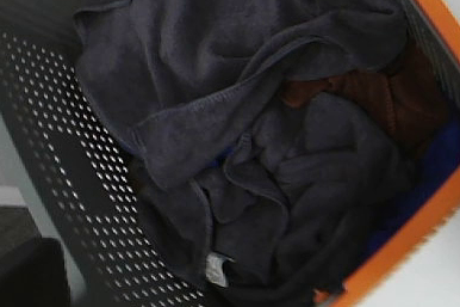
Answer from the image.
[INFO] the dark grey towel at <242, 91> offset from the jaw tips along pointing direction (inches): 9.9
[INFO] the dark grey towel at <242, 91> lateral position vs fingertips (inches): left by 1.2
